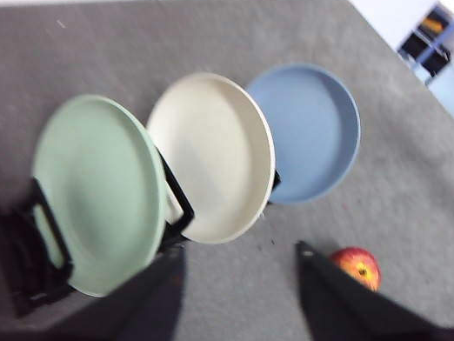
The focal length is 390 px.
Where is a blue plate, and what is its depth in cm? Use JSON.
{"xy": [309, 109], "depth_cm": 56.4}
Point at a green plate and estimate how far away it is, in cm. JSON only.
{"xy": [98, 170], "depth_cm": 42.8}
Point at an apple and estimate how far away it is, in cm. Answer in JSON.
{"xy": [355, 261], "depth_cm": 52.3}
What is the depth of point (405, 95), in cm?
92.2
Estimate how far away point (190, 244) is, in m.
0.522
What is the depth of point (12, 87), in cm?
55.1
